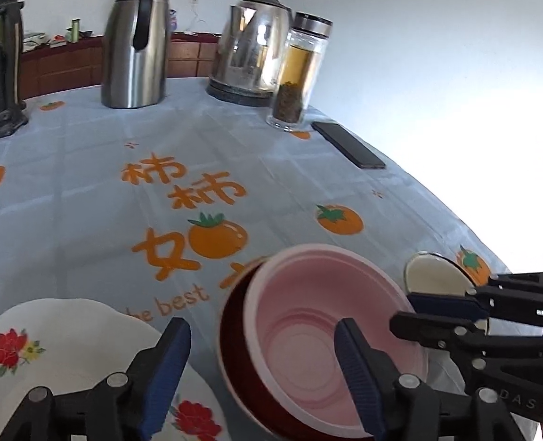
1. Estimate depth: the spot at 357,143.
That's 21.0in.
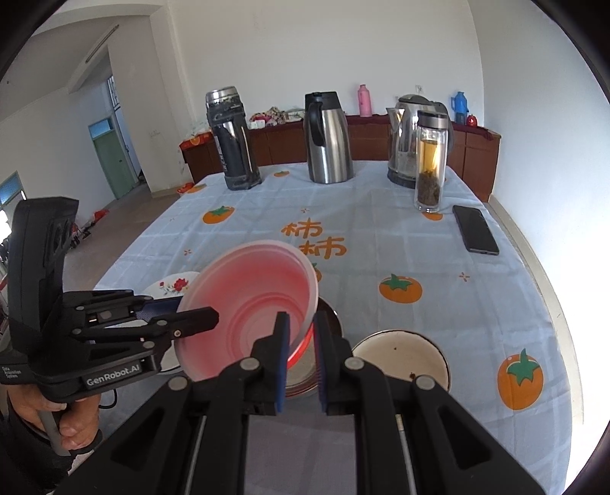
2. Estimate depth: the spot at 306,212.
That's 20.0in.
